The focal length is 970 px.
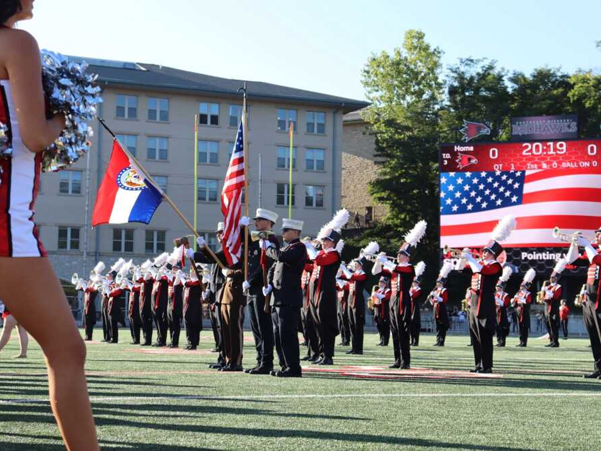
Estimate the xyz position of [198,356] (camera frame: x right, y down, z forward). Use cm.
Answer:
(-169, 217, 1614)

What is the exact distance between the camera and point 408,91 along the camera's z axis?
5685 centimetres

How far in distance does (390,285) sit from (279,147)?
113ft

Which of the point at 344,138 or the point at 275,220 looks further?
the point at 344,138

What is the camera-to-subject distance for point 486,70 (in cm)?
5367

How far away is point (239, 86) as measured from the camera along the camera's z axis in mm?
55902

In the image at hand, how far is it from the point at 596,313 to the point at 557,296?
566 inches

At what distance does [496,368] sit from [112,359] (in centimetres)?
567

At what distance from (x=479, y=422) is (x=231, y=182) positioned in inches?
245

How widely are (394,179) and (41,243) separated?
4976cm

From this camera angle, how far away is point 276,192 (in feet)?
186

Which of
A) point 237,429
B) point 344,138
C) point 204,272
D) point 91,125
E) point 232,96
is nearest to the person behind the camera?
point 91,125

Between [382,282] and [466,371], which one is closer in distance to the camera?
[466,371]

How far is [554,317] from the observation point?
26.0m

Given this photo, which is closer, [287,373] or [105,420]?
[105,420]

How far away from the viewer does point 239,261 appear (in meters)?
12.1

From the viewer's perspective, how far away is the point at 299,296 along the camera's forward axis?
11.6 metres

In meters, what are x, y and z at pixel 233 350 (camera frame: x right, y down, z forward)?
(-0.82, 1.54, 12.01)

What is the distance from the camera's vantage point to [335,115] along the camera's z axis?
5847 centimetres

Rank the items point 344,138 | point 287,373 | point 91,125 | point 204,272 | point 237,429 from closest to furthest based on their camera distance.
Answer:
point 91,125 → point 237,429 → point 287,373 → point 204,272 → point 344,138

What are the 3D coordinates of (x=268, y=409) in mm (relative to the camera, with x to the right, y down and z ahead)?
(-239, 1362, 7222)

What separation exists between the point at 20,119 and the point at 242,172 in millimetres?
9004

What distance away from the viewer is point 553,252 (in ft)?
105
